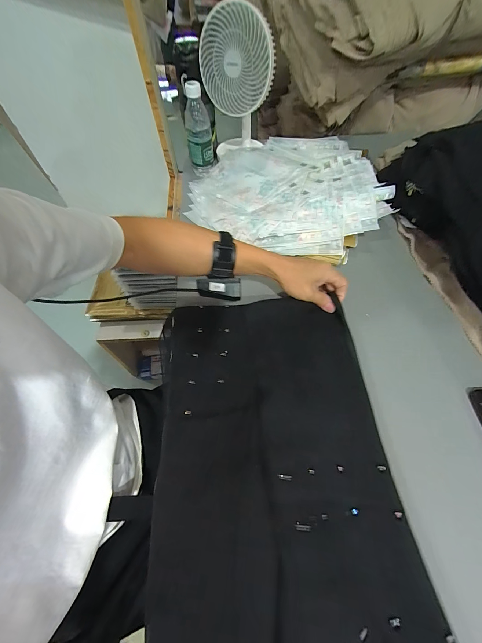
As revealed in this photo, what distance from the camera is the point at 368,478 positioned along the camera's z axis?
301 millimetres

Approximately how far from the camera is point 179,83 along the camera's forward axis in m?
0.637

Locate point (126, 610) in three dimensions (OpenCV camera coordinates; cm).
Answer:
(-14.9, 38.0, 29.9)

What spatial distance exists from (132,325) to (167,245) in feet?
2.002

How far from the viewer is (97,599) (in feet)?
1.031

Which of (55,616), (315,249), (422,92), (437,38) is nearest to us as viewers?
(55,616)

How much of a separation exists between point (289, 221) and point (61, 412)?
0.500 m

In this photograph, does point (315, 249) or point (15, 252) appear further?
point (315, 249)

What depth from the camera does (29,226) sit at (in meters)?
0.255

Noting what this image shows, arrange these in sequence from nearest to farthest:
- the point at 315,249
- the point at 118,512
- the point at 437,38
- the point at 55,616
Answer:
the point at 55,616 < the point at 118,512 < the point at 315,249 < the point at 437,38

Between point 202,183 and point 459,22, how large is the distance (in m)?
0.634

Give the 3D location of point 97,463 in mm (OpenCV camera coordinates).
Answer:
(-198, 202, 341)

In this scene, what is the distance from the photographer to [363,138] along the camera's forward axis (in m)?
0.826

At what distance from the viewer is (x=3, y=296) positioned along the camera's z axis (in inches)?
8.77

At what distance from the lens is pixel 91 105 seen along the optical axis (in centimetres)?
64.2

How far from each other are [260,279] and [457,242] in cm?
38.1

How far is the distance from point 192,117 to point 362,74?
1.306 ft

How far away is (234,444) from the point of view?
33.4 centimetres

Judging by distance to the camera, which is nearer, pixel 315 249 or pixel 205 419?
pixel 205 419

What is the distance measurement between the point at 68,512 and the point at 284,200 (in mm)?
635

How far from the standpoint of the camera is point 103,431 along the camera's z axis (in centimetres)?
35.9

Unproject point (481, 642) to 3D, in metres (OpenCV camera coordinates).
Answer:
(0.257, 0.345, 0.230)

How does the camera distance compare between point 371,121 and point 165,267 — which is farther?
point 371,121
